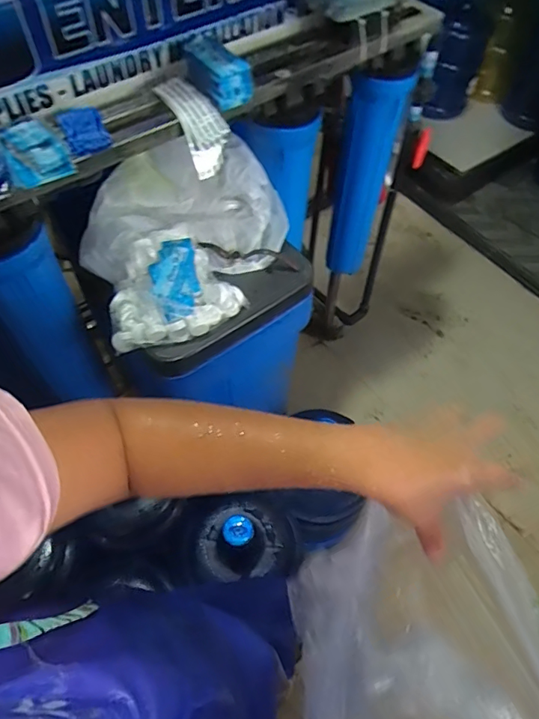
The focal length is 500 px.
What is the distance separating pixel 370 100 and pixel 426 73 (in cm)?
15.6

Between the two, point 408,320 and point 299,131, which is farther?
point 408,320

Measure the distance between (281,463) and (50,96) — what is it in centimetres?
61.6

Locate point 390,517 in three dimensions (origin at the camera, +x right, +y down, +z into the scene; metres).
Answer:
(0.107, 0.140, 0.443)

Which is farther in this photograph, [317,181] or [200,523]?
[317,181]

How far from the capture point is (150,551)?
102.6 centimetres

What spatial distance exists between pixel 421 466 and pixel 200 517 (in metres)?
0.750

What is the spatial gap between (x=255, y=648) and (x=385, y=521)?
32.8 centimetres

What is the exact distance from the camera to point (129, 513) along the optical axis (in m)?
1.033

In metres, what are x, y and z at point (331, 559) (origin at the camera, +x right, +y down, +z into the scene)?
(0.057, 0.183, 0.460)

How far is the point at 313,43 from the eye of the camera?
791 millimetres

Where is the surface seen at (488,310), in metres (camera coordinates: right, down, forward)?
(0.812, -0.182, 1.857)

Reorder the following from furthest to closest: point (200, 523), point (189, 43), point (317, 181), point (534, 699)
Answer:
point (317, 181)
point (200, 523)
point (189, 43)
point (534, 699)

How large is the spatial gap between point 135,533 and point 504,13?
91.12 inches

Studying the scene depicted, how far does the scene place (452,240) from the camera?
6.493 feet

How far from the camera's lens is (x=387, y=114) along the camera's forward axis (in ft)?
3.102

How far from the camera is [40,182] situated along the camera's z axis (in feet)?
2.038

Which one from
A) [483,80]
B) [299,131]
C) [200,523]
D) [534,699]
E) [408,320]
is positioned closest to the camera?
[534,699]

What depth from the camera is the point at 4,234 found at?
0.632 meters

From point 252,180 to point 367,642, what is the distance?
2.292 ft

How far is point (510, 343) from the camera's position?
1.801 metres

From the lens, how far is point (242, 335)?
2.668 ft

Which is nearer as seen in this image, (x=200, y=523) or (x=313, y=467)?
(x=313, y=467)
